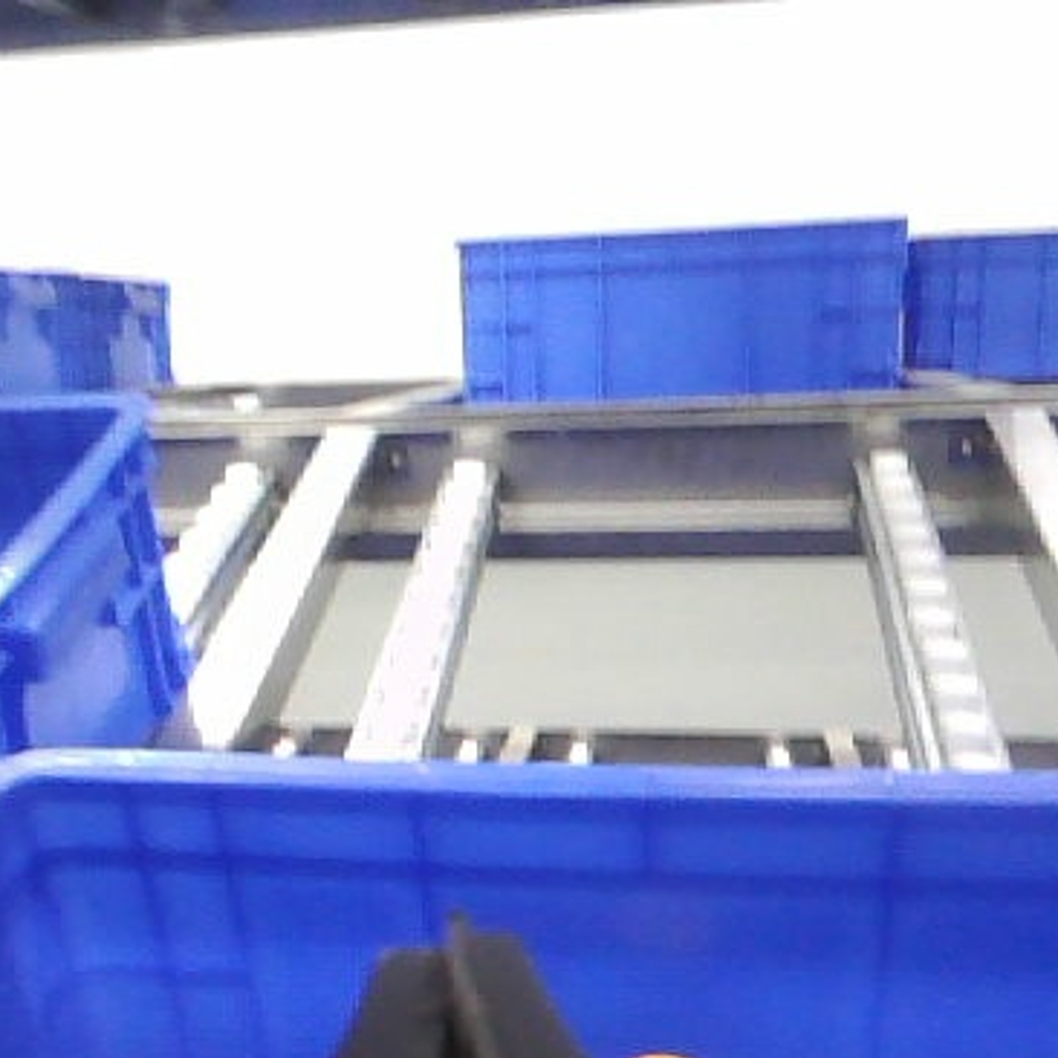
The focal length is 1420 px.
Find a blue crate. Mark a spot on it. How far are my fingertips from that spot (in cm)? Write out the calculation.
Where the fingertips would meet: pixel (458, 1051), depth ~ 11.7 cm
Blue crate: pixel (750, 310), depth ~ 136.9 cm
Ahead = object depth - fingertip depth = 136.9 - 11.7 = 125.2 cm
Right of the fingertips ~ 31.2 cm
Down from the fingertips ~ -36.8 cm
Distance = sqrt(ahead**2 + right**2 + down**2) = sqrt(125.2**2 + 31.2**2 + (-36.8)**2) = 134.2 cm
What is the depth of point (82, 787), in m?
0.45
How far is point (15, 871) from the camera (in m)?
0.46
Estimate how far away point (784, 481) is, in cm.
106.9
